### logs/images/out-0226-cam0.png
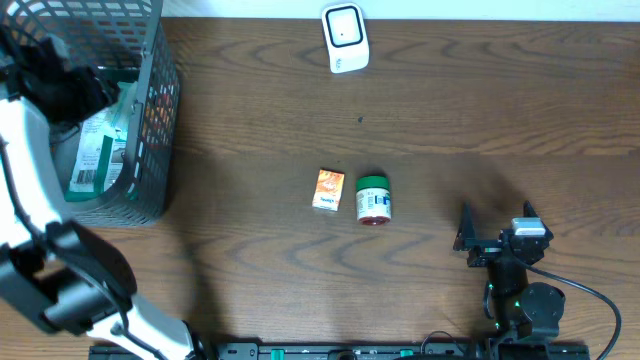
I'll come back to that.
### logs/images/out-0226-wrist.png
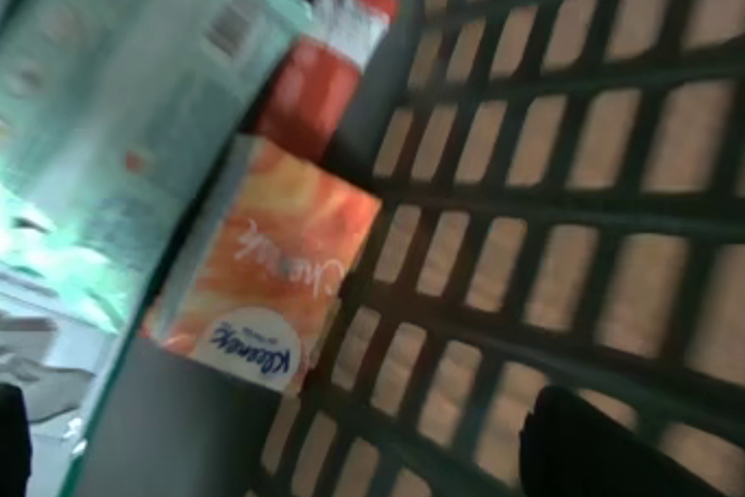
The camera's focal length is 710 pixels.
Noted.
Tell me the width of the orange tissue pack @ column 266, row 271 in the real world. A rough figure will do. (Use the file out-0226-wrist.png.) To fit around the orange tissue pack @ column 266, row 271, the fingers should spread 53 mm.
